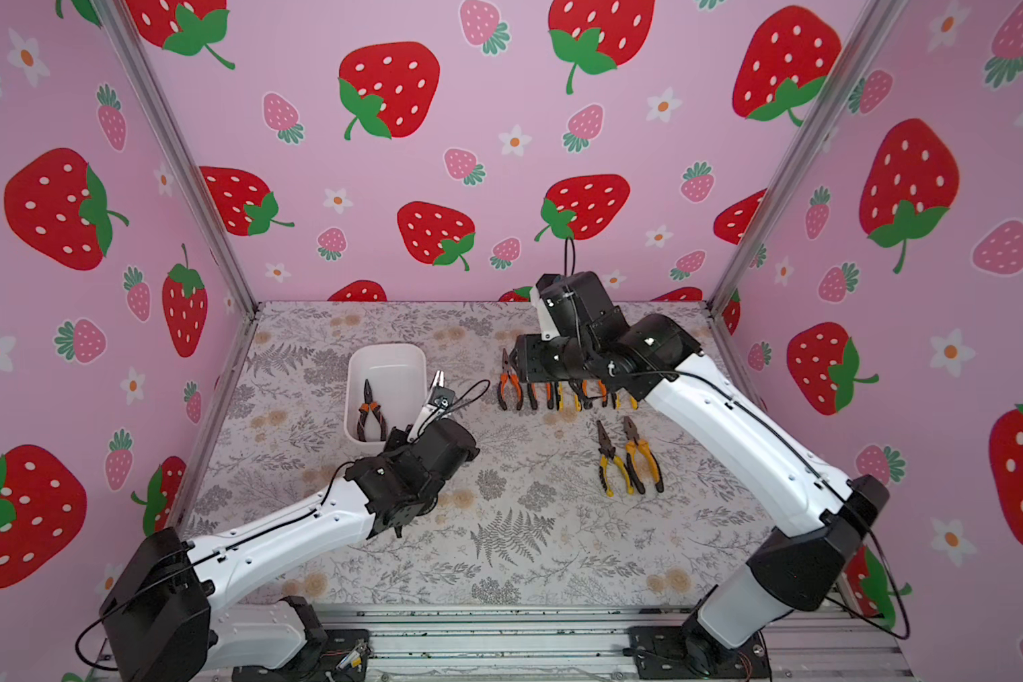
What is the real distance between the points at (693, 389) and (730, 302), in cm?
88.6
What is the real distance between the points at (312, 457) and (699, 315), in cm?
97.5
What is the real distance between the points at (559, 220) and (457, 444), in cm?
66.6
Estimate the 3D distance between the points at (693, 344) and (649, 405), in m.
0.076
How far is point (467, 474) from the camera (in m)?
0.949
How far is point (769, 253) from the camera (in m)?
1.087
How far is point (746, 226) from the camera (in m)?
1.094
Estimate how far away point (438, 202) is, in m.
1.057
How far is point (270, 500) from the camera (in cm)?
91.6
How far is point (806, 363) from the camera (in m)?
0.954
